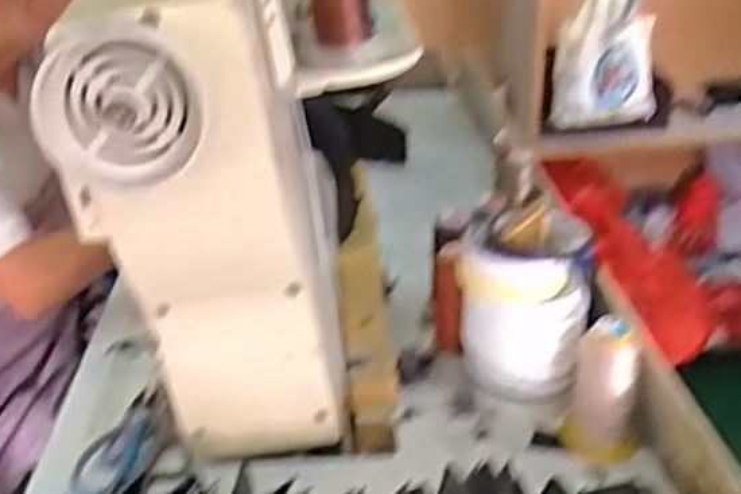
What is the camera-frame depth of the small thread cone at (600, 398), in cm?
68.6
